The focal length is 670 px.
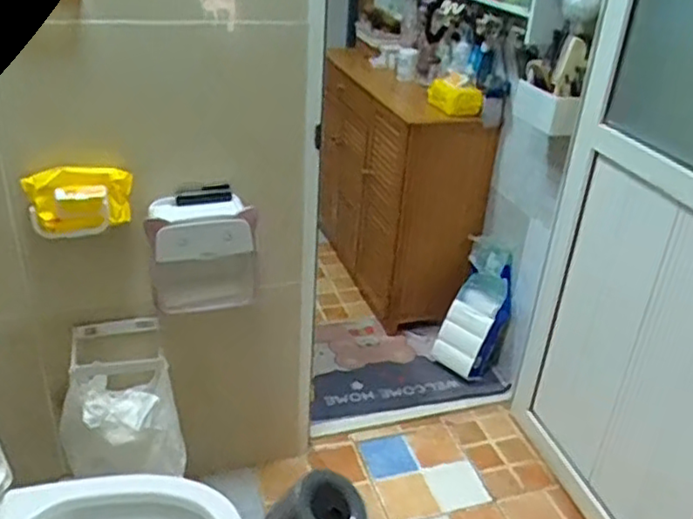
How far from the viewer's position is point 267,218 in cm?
148.8

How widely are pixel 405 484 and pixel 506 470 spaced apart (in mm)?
285

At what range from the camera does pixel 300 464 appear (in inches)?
67.95

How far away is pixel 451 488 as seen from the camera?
1707 millimetres

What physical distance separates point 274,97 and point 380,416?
970 mm

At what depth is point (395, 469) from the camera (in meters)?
1.766

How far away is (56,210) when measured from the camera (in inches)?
48.30

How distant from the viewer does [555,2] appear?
1.867 metres

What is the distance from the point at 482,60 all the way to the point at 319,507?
1842 millimetres

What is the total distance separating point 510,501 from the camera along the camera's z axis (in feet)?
5.472

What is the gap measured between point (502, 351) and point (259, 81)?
1135 millimetres

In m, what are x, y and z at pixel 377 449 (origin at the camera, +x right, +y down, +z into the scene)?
(0.081, 0.504, 1.778)

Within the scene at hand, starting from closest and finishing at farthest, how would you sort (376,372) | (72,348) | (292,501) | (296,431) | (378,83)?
(292,501) < (72,348) < (296,431) < (376,372) < (378,83)

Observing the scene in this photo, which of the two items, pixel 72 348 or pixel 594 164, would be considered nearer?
pixel 72 348

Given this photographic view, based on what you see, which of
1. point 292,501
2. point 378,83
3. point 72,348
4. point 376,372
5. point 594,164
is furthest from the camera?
point 378,83

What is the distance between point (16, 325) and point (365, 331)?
1090mm

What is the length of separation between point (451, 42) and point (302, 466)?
1.446m

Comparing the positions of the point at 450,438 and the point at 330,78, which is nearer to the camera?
the point at 450,438

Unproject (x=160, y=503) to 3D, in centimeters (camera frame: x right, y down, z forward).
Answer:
(-34.0, 44.8, 123.0)

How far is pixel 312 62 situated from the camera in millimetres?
1315

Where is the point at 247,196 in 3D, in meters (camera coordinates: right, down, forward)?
(-0.218, -0.140, 1.483)

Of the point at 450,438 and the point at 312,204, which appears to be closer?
the point at 312,204

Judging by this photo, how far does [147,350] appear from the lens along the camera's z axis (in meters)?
1.456
